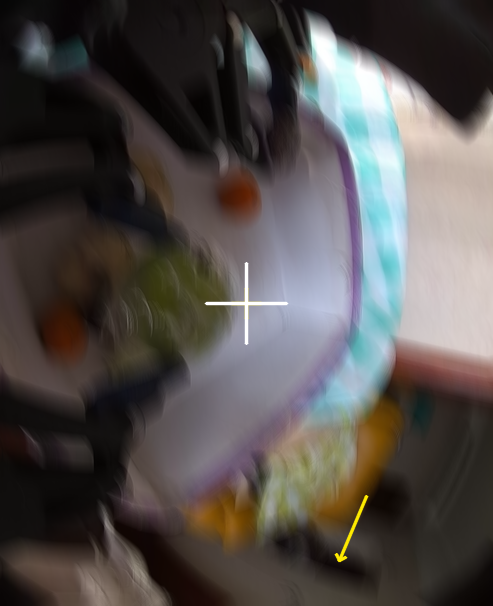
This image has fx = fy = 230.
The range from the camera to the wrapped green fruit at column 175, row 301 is 9.2 cm.
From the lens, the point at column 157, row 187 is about 14.3 cm away.
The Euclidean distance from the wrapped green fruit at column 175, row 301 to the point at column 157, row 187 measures 10.2 cm.
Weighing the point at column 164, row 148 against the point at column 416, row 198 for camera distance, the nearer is the point at column 164, row 148.
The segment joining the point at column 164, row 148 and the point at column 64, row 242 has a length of 12.3 cm.
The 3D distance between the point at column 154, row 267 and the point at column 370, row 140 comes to 55.3 cm.
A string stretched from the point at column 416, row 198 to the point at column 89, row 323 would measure 119.2 cm.
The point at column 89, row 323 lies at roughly 13.3 cm from the camera.
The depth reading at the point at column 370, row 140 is 37.6 cm.
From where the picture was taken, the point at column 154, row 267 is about 9.2 cm away.
